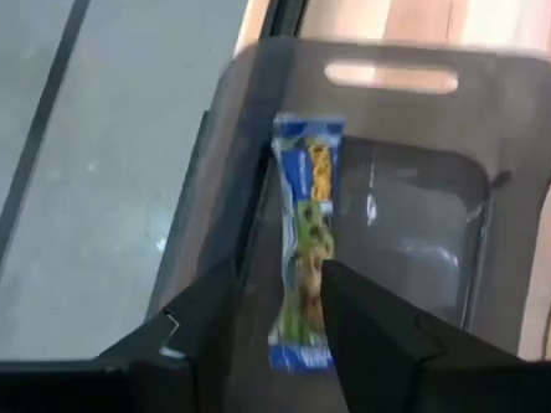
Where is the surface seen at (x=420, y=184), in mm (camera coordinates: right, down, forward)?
(76, -12, 220)

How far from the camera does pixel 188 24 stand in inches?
51.10

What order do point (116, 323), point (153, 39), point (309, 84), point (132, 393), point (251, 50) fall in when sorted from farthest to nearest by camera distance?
point (153, 39) → point (116, 323) → point (309, 84) → point (251, 50) → point (132, 393)

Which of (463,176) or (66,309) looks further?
(66,309)

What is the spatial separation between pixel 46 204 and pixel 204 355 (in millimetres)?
1447

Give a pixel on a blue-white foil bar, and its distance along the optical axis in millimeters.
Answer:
(303, 247), 208 millimeters

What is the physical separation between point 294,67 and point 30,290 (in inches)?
53.77

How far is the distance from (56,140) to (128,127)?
0.29 meters

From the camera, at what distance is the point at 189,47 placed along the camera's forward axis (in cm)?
127.7

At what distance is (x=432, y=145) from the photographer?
0.22 m

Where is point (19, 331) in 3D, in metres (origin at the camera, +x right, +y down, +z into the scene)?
(-0.822, 0.402, 1.213)

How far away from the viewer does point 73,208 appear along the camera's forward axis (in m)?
1.26

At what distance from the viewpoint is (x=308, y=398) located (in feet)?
0.69

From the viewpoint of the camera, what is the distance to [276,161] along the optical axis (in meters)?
0.23

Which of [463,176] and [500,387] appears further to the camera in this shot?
[463,176]

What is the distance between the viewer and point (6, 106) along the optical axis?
142.2 centimetres

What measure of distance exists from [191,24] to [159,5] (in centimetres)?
16.3

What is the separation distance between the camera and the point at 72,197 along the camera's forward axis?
1270 mm
